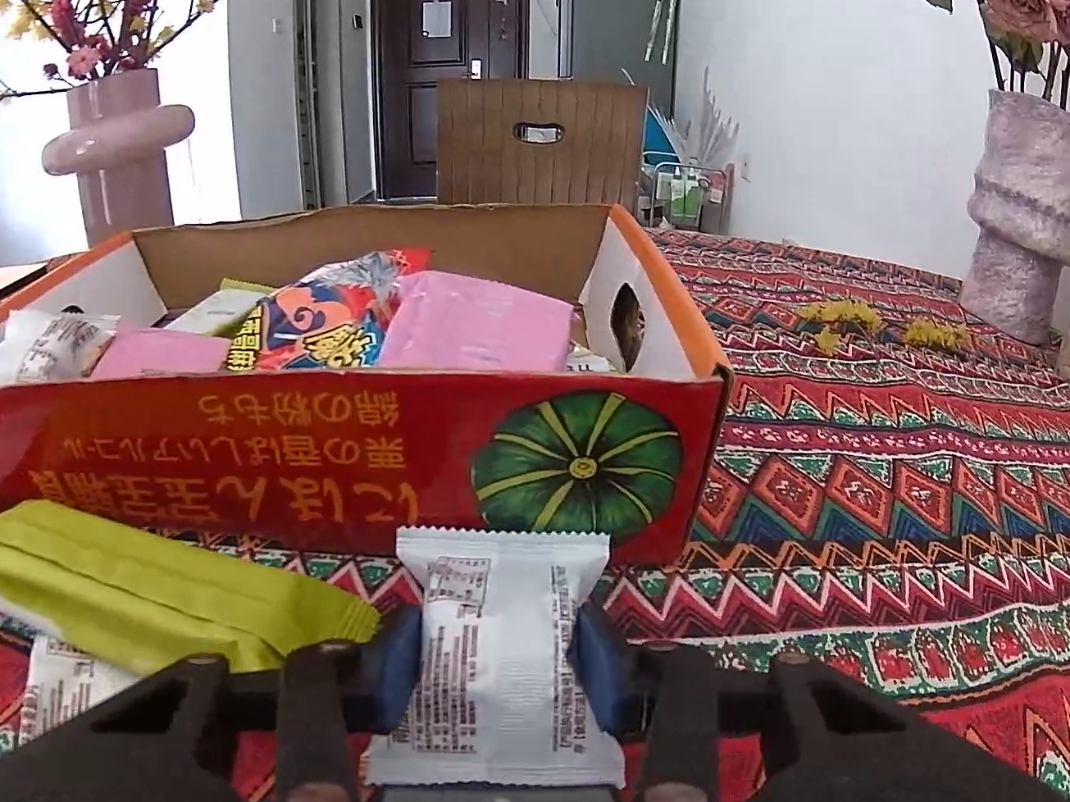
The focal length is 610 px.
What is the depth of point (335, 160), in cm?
335.9
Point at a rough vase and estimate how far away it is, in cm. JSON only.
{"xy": [121, 130], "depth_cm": 37.5}
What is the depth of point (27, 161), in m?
2.102
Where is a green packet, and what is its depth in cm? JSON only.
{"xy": [139, 600], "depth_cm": 13.2}
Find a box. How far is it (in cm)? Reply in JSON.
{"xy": [317, 459], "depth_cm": 16.9}
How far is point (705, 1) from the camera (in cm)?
176.3
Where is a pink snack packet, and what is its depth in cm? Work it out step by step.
Pixel: (454, 322)
Edges: (394, 318), (569, 323)
Apparent size = √((569 - 394)² + (323 - 318)²) = 175 px
Actual size ≈ 6.1 cm
Distance = focal length · actual size / apparent size = 610 · 6.1 / 175 = 21.3 cm
